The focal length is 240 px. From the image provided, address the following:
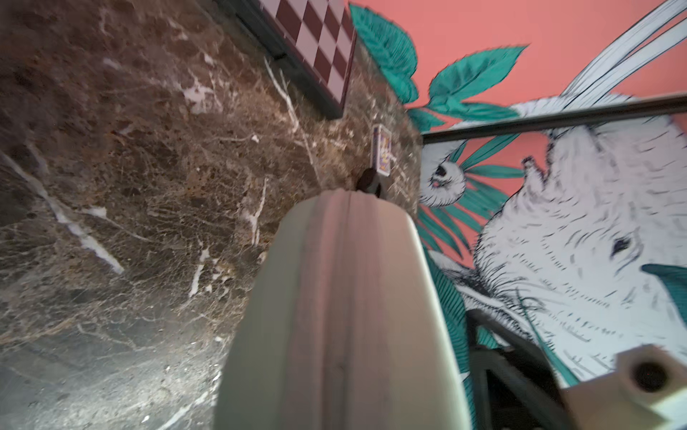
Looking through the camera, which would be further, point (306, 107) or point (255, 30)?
point (306, 107)

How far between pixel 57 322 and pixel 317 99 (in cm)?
30.5

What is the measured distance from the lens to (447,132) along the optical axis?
847 millimetres

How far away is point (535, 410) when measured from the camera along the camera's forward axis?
61 millimetres

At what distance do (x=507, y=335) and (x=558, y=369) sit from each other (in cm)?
65.3

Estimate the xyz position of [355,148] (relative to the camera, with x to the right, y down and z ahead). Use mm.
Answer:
(34, -105, 444)

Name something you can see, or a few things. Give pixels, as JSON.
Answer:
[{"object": "mint green sleeve", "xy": [335, 316]}]

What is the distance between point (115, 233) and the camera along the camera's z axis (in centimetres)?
16.6

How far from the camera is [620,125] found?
0.63 m

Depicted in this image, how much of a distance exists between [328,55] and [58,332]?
1.147ft

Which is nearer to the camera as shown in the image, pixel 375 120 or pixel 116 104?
pixel 116 104

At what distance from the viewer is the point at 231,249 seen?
0.24 metres

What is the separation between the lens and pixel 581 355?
1.970ft

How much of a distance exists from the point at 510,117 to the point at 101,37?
2.985ft

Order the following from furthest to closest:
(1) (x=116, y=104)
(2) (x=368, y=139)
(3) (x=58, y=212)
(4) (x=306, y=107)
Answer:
(2) (x=368, y=139) → (4) (x=306, y=107) → (1) (x=116, y=104) → (3) (x=58, y=212)

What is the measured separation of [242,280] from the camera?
0.820 ft

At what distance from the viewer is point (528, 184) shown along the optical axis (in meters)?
0.72

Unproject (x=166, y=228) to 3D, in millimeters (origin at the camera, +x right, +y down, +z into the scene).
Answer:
(-136, 15, 192)
